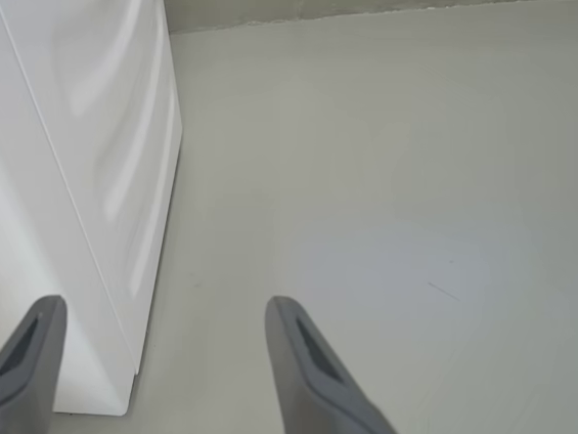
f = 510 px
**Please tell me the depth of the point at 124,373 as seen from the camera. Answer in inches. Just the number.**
14.3

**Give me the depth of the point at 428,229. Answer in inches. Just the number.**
21.8

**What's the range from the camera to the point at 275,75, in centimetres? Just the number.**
78.4

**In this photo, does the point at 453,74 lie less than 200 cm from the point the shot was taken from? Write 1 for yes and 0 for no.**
1

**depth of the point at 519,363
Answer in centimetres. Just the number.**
44.4

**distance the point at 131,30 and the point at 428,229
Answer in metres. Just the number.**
0.348

